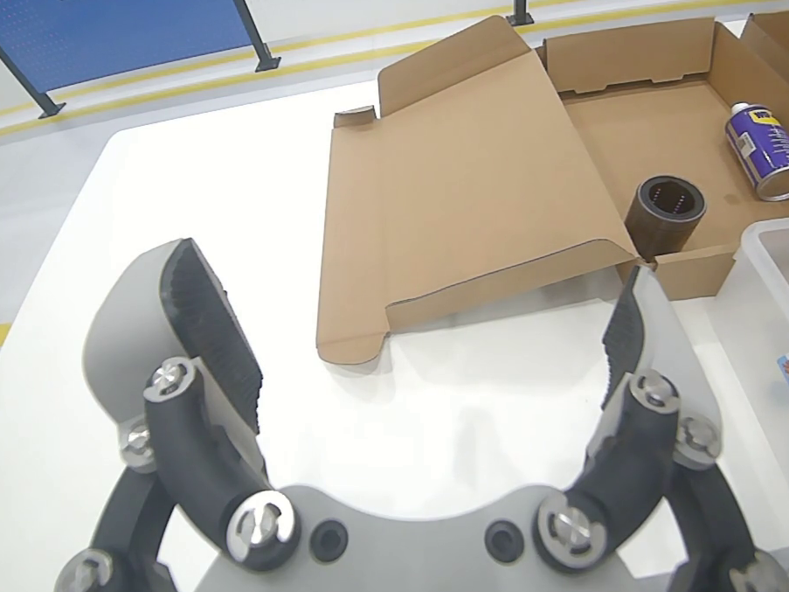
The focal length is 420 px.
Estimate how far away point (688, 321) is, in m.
0.331
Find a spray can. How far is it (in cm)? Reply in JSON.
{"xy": [775, 168], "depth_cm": 36.1}
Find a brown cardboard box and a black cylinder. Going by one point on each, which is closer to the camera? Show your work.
Brown cardboard box: at (483, 187), depth ~ 39.7 cm
Black cylinder: at (666, 209), depth ~ 33.9 cm
Compare the depths: 33.9 < 39.7
Closer: black cylinder
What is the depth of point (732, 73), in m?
0.460
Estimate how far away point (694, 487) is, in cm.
7.5
